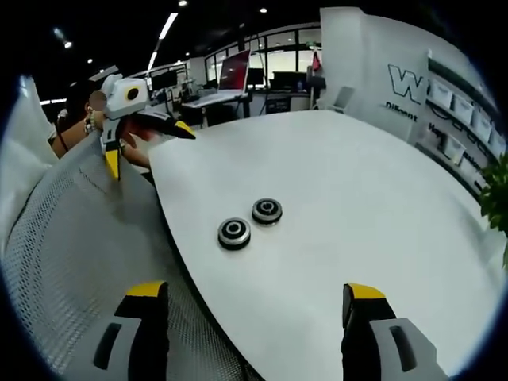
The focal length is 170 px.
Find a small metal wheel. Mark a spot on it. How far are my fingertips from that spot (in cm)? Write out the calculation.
Where the fingertips would meet: at (260, 279), depth: about 12.5 cm
Small metal wheel: at (235, 229), depth: about 21.4 cm
Ahead = object depth - fingertip depth = 21.4 - 12.5 = 8.9 cm
Right of the fingertips: about -3.1 cm
Down from the fingertips: about -2.7 cm
Total distance = sqrt(ahead^2 + right^2 + down^2) = sqrt(8.9^2 + (-3.1)^2 + (-2.7)^2) = 9.8 cm
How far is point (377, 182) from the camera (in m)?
0.332
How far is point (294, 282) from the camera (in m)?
0.177
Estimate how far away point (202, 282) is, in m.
0.176
